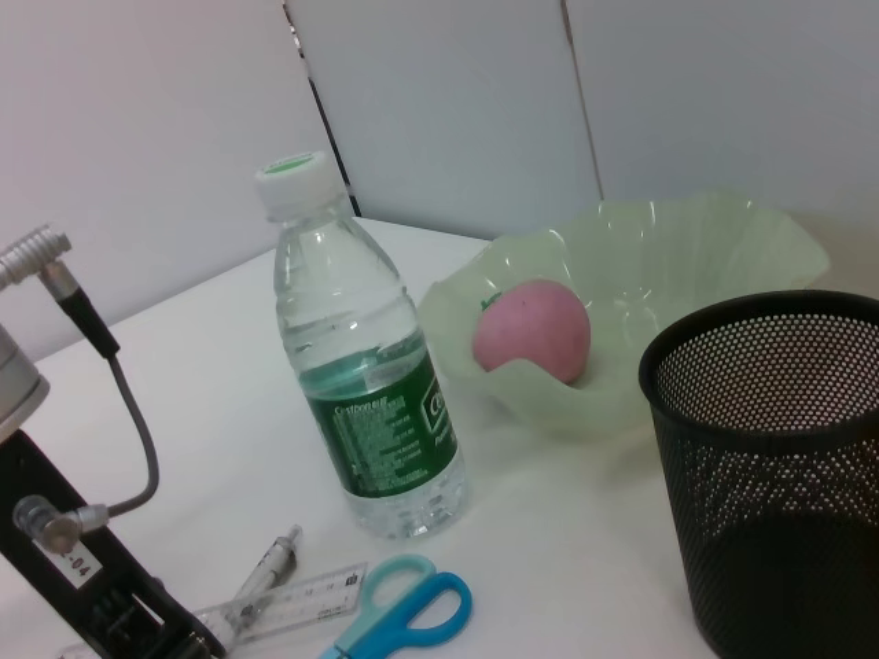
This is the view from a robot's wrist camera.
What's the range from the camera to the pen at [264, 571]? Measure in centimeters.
38.1cm.
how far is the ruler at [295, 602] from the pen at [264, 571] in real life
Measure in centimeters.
Looks like 2.2cm.
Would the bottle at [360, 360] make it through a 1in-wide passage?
No.
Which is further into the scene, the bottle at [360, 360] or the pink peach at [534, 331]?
The pink peach is the farther one.
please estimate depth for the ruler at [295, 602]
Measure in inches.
Approximately 14.6in.
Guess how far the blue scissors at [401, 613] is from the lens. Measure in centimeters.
Looks like 34.1cm.
